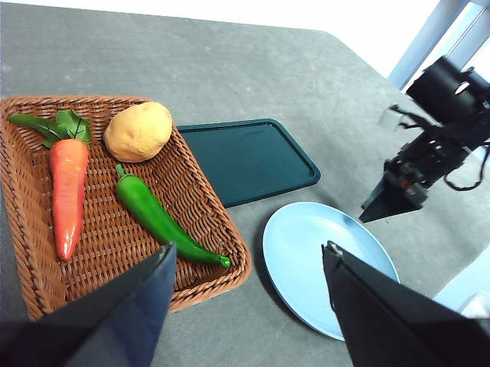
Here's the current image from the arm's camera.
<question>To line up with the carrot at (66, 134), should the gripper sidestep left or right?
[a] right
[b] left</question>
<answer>[b]</answer>
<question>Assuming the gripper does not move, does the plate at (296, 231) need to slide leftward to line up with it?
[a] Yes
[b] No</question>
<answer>[a]</answer>
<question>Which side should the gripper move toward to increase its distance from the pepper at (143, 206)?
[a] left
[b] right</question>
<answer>[b]</answer>
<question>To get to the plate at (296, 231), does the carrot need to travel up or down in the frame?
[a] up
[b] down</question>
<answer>[b]</answer>
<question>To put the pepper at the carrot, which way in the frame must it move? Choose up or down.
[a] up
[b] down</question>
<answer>[a]</answer>
